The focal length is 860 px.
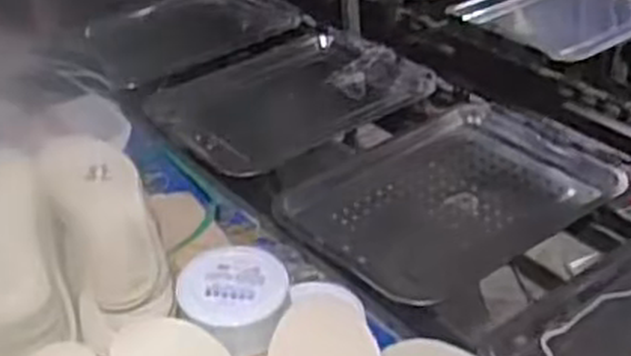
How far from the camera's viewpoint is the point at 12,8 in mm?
1336

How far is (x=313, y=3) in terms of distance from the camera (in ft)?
5.444

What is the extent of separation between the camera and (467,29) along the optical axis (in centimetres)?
137.1

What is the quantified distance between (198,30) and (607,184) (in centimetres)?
75.6

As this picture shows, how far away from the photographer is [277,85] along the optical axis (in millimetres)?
1350

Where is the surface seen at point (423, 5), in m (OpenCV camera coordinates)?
(0.194, -0.308, 1.546)

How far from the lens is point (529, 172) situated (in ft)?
3.513

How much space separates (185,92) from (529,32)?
5.553 feet

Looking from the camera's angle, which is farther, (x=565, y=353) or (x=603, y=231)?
(x=603, y=231)

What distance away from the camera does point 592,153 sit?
3.420 feet

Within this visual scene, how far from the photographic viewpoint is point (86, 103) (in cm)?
98.2

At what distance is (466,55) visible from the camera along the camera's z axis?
1.383m

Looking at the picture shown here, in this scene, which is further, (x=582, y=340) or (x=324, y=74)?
(x=324, y=74)

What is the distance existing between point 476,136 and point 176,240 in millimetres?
440

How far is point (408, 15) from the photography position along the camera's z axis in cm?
145.6

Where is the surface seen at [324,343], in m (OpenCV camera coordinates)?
(0.007, 0.125, 0.647)

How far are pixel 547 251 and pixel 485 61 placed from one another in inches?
29.66

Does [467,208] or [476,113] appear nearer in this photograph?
[467,208]

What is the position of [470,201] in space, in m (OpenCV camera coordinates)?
(0.181, 0.027, 1.005)

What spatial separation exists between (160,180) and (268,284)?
0.408m

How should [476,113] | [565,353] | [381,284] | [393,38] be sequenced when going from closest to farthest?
[565,353], [381,284], [476,113], [393,38]

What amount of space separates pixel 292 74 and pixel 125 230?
24.58 inches

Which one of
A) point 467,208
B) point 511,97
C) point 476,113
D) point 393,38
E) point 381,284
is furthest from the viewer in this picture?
point 393,38
